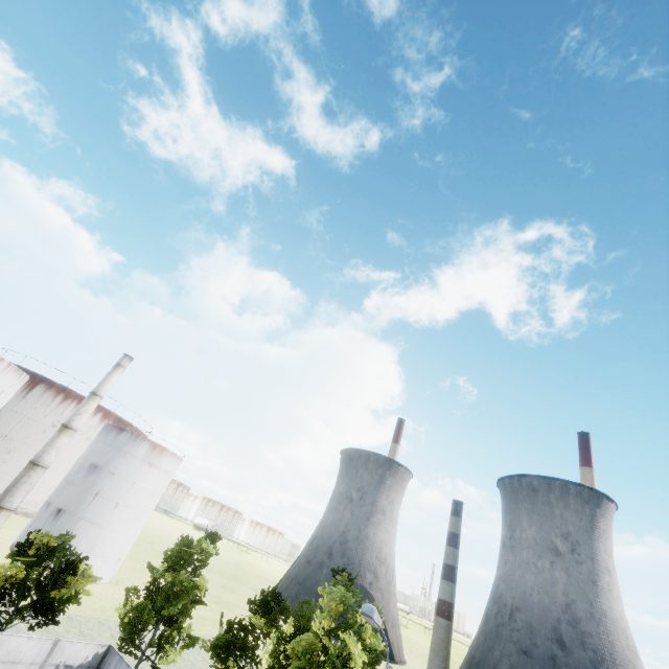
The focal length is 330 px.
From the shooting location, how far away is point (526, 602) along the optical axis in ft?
213

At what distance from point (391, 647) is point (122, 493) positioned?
72957 mm

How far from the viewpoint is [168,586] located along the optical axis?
21078mm

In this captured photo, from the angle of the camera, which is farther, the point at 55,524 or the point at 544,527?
the point at 544,527

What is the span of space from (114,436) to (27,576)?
113 ft

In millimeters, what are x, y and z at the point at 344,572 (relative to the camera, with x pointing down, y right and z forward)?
(11519, 481, 16203)

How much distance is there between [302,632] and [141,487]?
39.0 meters

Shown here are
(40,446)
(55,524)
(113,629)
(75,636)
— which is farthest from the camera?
(40,446)

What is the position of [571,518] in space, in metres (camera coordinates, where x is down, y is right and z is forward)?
(39.20, 50.30, 71.06)

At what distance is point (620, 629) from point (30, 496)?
11294 centimetres

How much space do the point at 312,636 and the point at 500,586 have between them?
78882 mm

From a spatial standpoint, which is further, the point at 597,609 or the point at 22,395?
the point at 22,395

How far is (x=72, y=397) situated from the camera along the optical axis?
72.3m

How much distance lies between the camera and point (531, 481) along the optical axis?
7769 centimetres

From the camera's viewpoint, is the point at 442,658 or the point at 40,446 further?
the point at 442,658

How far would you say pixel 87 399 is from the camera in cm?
4406

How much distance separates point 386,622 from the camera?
7975cm

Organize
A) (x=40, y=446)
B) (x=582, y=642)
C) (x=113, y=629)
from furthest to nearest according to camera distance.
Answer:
(x=40, y=446) → (x=582, y=642) → (x=113, y=629)

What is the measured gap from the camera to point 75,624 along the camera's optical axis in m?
29.4

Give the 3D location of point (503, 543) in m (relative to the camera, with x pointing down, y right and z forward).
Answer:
(48.47, 39.24, 77.75)

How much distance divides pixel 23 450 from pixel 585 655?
356ft

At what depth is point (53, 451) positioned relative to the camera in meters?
40.5

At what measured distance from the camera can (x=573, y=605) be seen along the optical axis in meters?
61.9
